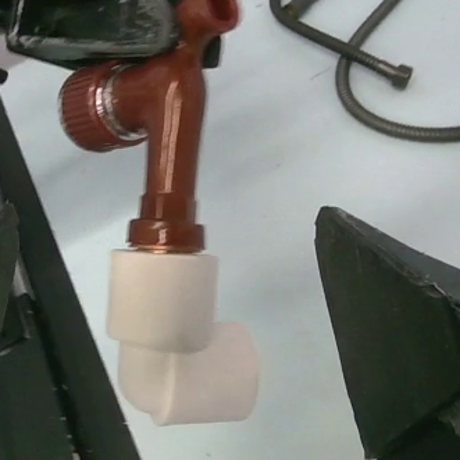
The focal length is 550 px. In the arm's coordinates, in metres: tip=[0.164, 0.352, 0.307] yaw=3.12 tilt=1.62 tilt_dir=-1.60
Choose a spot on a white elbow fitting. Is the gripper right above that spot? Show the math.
White elbow fitting: at (186, 366)
Where the gripper would land: (193, 281)
Offset right in the image ≈ -0.007 m
Offset up in the image ≈ -0.020 m
Image right, in the arm's axes = (cos(yaw), sin(yaw)) = (cos(3.12), sin(3.12)) = (-1.000, 0.022)
Image up, in the arm's axes = (-sin(yaw), cos(yaw)) = (-0.022, -1.000)
Move = offset right × image right + offset up × image up = -0.007 × (-1.000, 0.022) + (-0.020) × (-0.022, -1.000) = (0.007, 0.020) m
Target = tip + move = (0.164, 0.352) + (0.007, 0.020) = (0.171, 0.372) m
Length of the move = √(0.007² + 0.020²) = 0.021 m
Lined up (within 0.02 m)? 0.021 ≥ 0.02, so no
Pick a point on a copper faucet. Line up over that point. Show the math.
Copper faucet: at (116, 106)
Where the gripper would land: (193, 281)
Offset right in the image ≈ -0.023 m
Offset up in the image ≈ 0.065 m
Image right, in the arm's axes = (cos(yaw), sin(yaw)) = (cos(3.12), sin(3.12)) = (-1.000, 0.022)
Image up, in the arm's axes = (-sin(yaw), cos(yaw)) = (-0.022, -1.000)
Move = offset right × image right + offset up × image up = -0.023 × (-1.000, 0.022) + 0.065 × (-0.022, -1.000) = (0.022, -0.066) m
Target = tip + move = (0.164, 0.352) + (0.022, -0.066) = (0.186, 0.286) m
Length of the move = √(0.022² + (-0.066)²) = 0.070 m
Lined up to begin with (within 0.02 m)? 0.070 ≥ 0.02, so no
